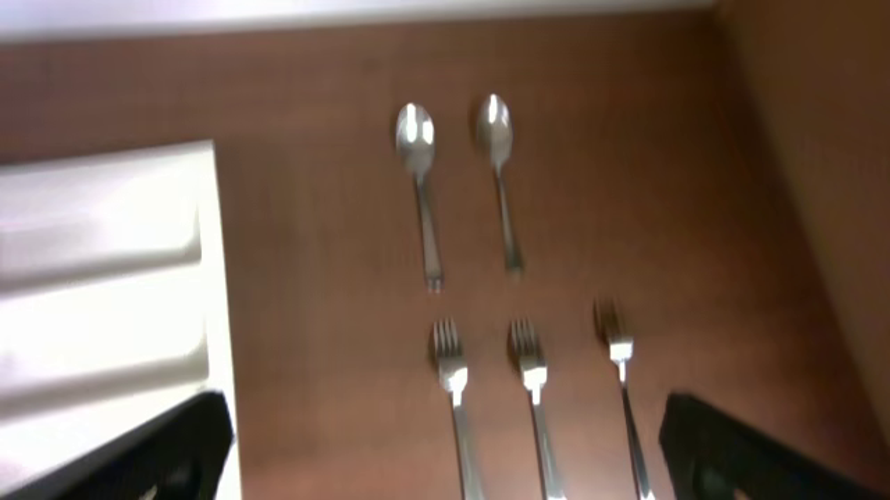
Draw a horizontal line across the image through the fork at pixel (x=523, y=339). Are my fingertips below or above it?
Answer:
below
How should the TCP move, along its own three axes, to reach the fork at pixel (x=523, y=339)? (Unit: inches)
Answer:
3.1 to the right, then 7.8 down, then 11.8 forward
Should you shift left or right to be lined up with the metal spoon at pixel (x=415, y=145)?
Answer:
left
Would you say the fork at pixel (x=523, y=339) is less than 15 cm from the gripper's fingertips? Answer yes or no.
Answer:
no
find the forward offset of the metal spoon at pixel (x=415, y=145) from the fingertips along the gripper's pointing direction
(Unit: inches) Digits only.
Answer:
16.2
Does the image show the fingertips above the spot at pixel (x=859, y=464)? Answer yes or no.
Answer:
yes
